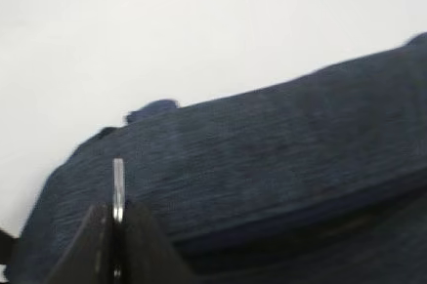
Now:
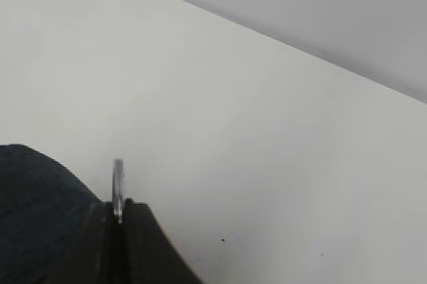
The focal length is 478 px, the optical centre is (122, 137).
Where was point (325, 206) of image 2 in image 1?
out of view
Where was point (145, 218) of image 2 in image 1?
on the gripper
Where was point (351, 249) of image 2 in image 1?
out of view
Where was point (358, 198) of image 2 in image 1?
out of view
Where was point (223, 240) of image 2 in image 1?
out of view
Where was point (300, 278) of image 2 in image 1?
out of view
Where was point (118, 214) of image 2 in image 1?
on the gripper
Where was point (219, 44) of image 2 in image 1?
out of view
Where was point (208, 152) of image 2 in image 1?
out of view
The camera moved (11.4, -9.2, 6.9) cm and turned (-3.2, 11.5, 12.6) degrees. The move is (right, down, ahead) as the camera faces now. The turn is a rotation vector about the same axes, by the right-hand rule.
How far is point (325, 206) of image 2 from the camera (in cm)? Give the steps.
In image 1: out of view, so can't triangulate
Depth by eye ≈ 33.3 cm
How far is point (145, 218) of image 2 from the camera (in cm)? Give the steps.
In image 1: it moves with the camera, so can't triangulate
Depth by eye ≈ 10.8 cm
